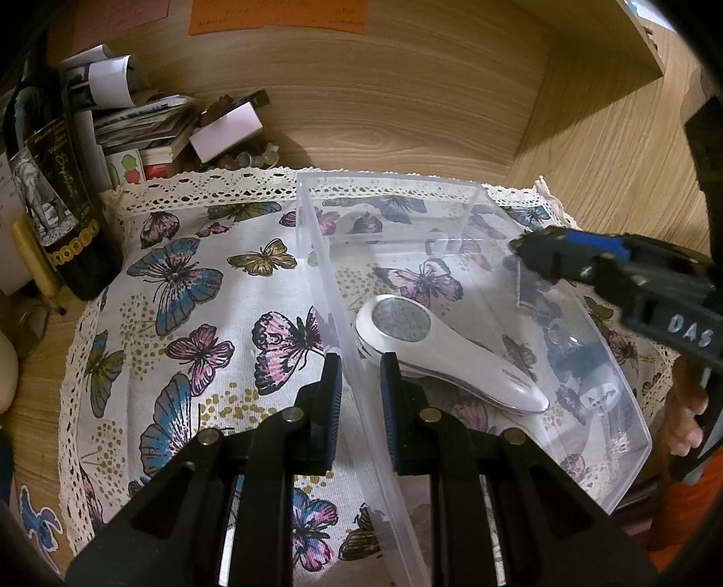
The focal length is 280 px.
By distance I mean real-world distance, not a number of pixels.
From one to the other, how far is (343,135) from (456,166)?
0.199 m

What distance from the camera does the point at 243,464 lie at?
64 mm

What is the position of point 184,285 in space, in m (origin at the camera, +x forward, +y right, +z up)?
(0.182, -0.136, 0.006)

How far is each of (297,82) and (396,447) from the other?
0.358 meters

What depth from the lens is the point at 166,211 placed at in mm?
209

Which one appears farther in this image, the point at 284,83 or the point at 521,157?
the point at 521,157

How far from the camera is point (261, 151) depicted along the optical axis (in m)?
0.258

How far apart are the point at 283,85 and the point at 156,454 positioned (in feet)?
1.207

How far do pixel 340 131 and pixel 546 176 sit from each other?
335 millimetres

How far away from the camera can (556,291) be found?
0.546 feet

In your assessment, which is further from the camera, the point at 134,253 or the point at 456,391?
the point at 134,253

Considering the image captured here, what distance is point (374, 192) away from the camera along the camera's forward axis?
0.204 m

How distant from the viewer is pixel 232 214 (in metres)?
0.237

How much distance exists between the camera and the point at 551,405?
0.167m

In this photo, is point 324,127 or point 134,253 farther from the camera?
point 324,127

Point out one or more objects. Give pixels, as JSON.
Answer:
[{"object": "wine bottle", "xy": [54, 198]}]

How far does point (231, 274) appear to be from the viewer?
19.9cm

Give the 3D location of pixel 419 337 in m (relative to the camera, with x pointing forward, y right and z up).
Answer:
(0.150, 0.032, -0.025)
